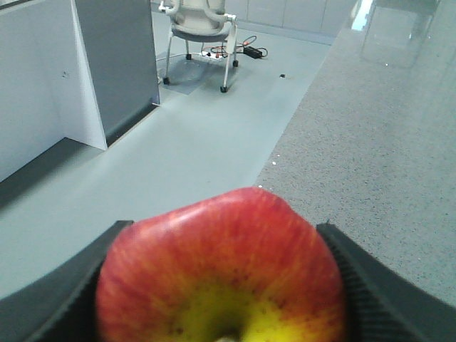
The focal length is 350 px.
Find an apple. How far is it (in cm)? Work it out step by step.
Pixel: (230, 266)
Edge pixels: (103, 264), (335, 264)
Size in the image = 335 - 103 = 232 px
True size ~ 6.0 cm
Depth = focal length * true size / size in the image = 350 * 6.0 / 232 = 9.1 cm
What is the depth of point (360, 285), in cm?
8.3
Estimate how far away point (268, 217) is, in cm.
9.1
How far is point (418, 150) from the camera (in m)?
0.858
